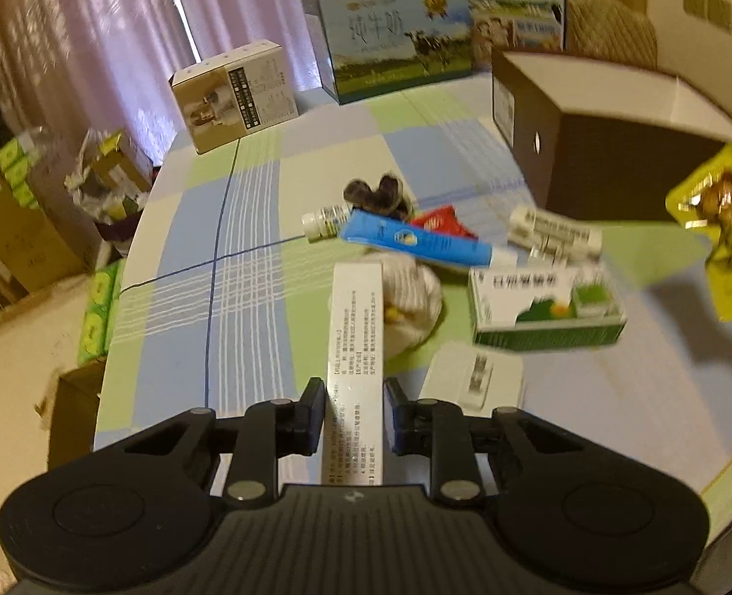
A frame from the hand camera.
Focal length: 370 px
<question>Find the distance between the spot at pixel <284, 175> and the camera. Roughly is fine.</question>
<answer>44 centimeters</answer>
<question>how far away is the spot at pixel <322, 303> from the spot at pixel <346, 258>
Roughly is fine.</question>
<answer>5 centimeters</answer>
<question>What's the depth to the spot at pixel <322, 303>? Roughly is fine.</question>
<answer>30 centimeters</answer>
